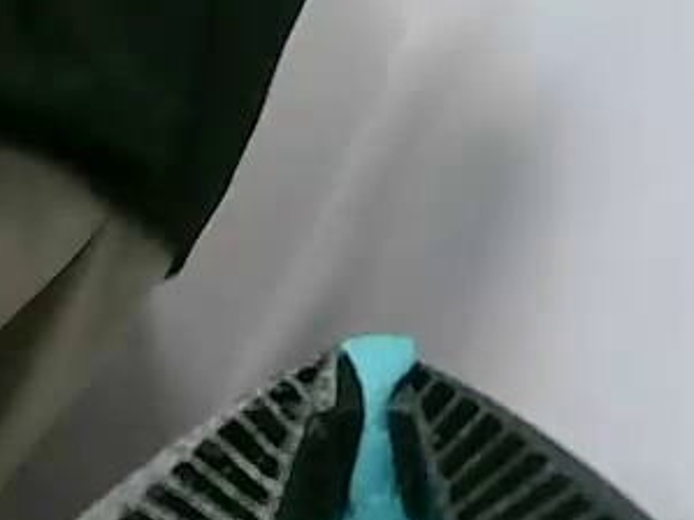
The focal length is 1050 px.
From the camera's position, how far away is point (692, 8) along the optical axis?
30.55 inches

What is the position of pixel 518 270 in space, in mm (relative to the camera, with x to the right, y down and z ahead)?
(139, 9, 847)

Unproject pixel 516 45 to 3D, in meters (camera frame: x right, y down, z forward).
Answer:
(0.163, -0.207, 0.996)

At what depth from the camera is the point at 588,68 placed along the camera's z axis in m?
0.873

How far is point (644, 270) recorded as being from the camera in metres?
0.715

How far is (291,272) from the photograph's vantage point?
1262 mm

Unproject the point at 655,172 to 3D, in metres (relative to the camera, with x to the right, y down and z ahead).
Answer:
(0.223, -0.062, 0.743)

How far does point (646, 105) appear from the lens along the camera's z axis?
0.781 m

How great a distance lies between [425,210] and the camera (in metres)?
1.028

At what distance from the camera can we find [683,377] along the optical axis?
25.43 inches

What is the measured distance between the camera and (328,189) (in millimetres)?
1263

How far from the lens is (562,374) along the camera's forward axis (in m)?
0.747
